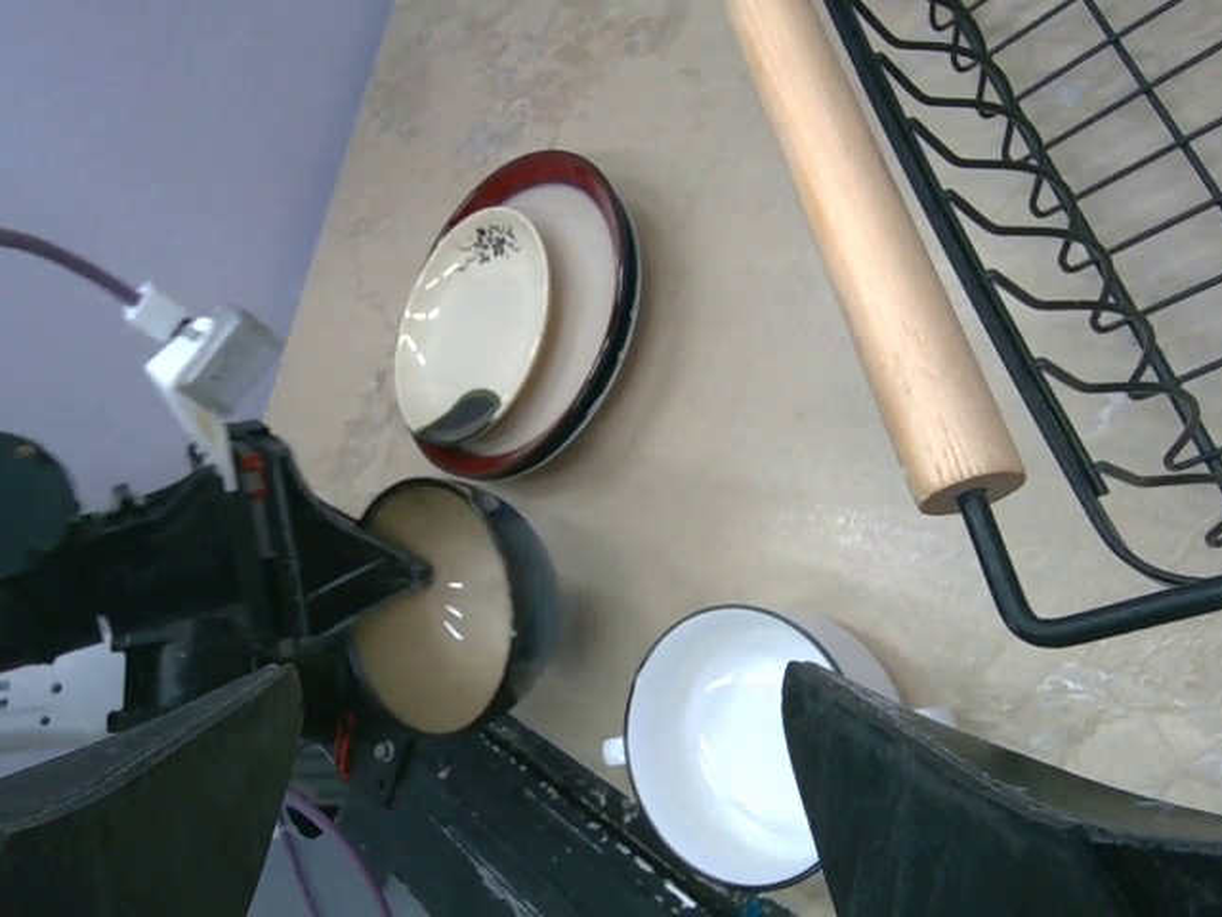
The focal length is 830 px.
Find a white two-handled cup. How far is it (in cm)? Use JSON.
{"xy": [736, 734], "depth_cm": 34.6}
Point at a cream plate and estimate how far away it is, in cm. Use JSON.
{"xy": [474, 318], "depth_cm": 53.1}
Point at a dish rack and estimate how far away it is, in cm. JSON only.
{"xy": [1138, 230], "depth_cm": 30.2}
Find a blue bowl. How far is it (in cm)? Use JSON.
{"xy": [459, 612], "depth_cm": 42.4}
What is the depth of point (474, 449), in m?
0.501
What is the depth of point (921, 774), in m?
0.090
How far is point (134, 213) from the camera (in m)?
0.697
